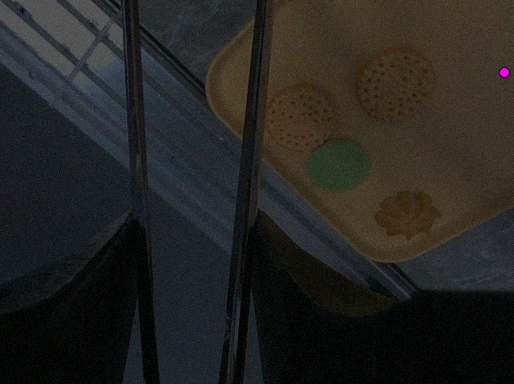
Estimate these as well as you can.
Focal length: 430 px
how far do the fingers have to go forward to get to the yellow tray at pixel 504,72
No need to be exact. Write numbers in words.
One hundred thirty-four millimetres.

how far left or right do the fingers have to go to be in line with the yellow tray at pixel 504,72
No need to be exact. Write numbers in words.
One hundred eighty-nine millimetres to the right.

